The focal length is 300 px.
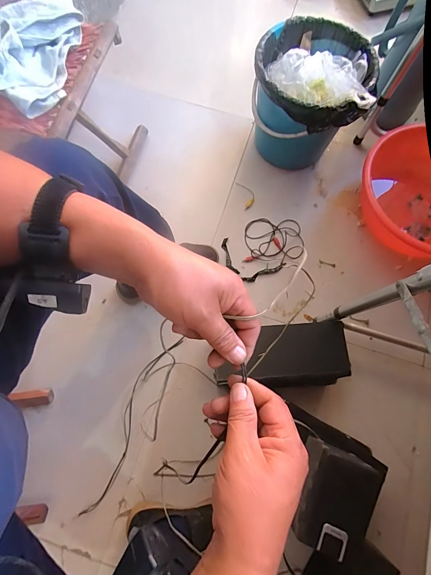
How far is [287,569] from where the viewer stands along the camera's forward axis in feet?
2.02

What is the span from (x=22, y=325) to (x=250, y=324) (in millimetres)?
250

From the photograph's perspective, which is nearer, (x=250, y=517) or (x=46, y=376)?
(x=250, y=517)

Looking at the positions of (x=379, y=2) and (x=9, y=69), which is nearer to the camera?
(x=9, y=69)

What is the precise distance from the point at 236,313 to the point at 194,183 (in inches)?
27.20

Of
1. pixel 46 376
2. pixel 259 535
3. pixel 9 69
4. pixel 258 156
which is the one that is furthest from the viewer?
pixel 258 156

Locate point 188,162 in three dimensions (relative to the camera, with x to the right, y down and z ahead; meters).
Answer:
(-0.081, -0.374, 0.885)

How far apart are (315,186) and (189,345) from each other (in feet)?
1.87

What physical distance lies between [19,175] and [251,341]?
0.23 meters

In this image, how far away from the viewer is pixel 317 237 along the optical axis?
0.82 meters

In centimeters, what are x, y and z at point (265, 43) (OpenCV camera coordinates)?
(11.3, -55.6, 67.4)

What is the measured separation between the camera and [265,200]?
33.08 inches

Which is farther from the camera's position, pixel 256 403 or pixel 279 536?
pixel 256 403

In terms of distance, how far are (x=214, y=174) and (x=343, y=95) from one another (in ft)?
1.22

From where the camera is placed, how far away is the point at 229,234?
0.81 meters

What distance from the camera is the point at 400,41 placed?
2.340 feet

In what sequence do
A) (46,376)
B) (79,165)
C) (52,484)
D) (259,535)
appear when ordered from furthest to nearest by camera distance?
(46,376), (52,484), (79,165), (259,535)

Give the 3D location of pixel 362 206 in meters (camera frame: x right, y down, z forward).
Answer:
(0.400, -0.221, 0.806)

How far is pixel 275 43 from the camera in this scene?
2.245 ft

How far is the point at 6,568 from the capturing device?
0.919ft

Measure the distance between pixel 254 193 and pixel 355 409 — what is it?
631 millimetres

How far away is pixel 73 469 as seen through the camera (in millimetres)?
662

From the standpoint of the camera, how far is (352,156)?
88.7 cm
